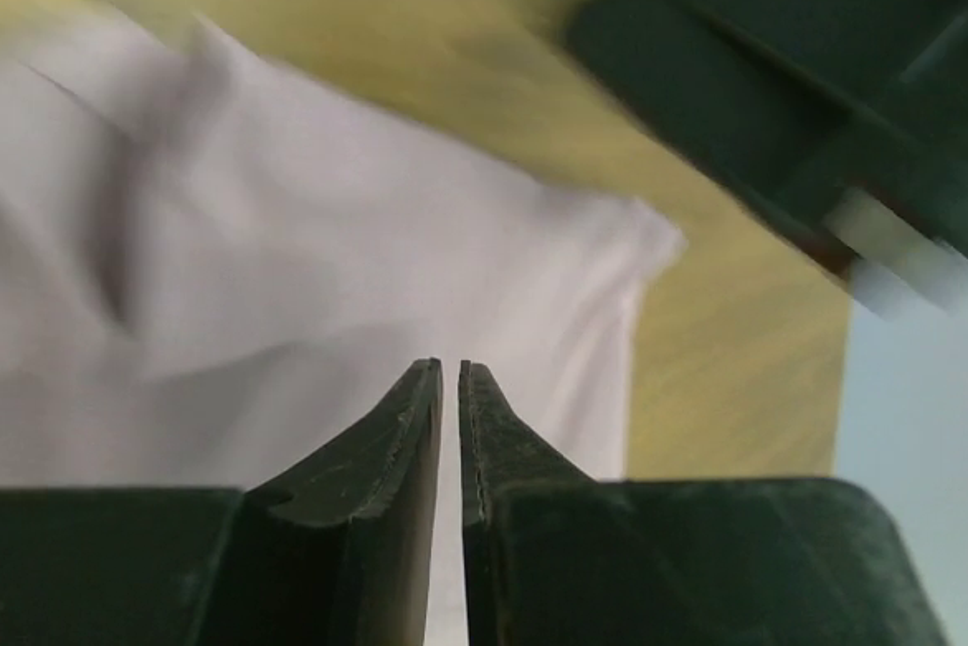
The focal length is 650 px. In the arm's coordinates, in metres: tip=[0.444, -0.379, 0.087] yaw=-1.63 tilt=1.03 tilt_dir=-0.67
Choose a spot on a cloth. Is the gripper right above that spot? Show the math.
Cloth: at (204, 251)
Spot straight below the gripper: (311, 338)
Offset right in the picture ≈ -0.032 m
Offset up in the picture ≈ 0.027 m
Picture right, in the arm's axes = (cos(yaw), sin(yaw)) = (cos(-1.63), sin(-1.63)) = (-0.059, -0.998)
Picture up, in the arm's axes = (-sin(yaw), cos(yaw)) = (0.998, -0.059)
Move = offset right × picture right + offset up × picture up = -0.032 × (-0.059, -0.998) + 0.027 × (0.998, -0.059) = (0.029, 0.030) m
Target = tip + move = (0.444, -0.379) + (0.029, 0.030) = (0.473, -0.349) m
Distance to move = √(0.029² + 0.030²) = 0.042 m
Lined up (within 0.02 m)? 0.042 ≥ 0.02, so no
